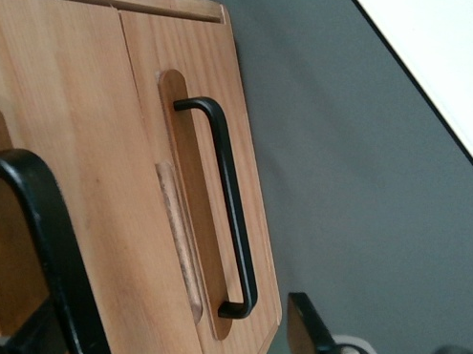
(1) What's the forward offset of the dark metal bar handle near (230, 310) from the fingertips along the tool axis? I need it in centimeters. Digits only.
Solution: 12.2
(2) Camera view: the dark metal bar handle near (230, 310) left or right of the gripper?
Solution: right
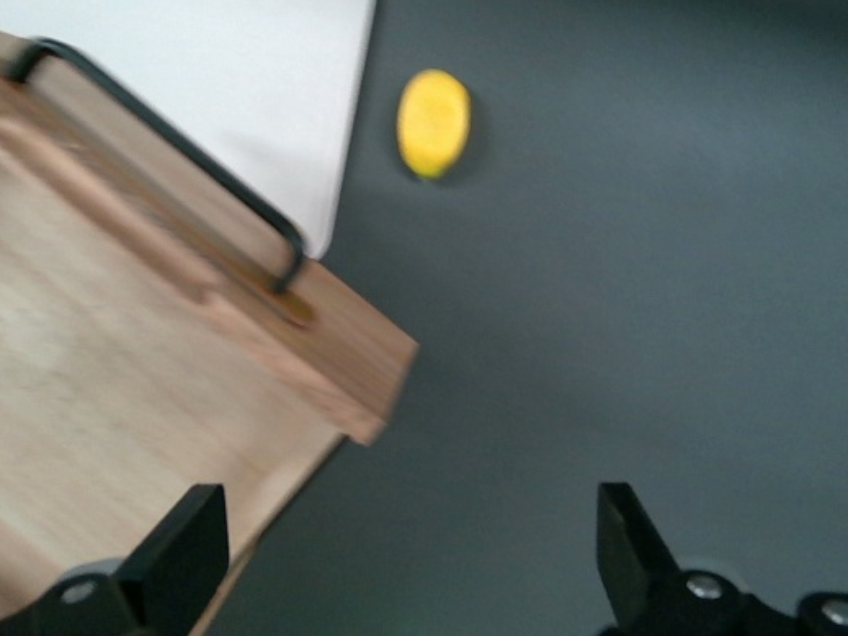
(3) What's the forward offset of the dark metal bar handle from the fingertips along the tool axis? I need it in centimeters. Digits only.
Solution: 14.8
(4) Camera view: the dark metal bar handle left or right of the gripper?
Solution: left
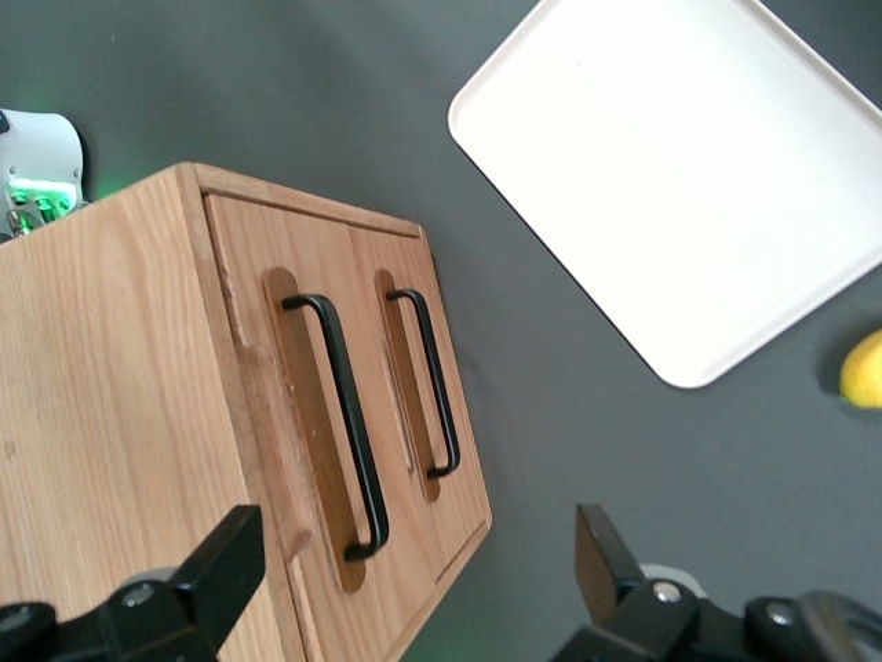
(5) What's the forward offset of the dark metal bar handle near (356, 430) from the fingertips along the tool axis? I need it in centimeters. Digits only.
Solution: 17.3
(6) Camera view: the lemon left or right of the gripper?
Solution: right
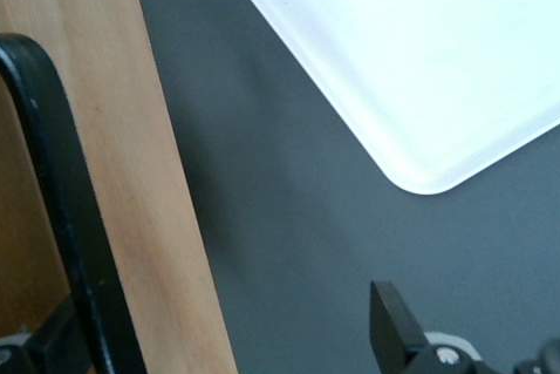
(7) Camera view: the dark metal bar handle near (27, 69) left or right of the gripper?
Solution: left
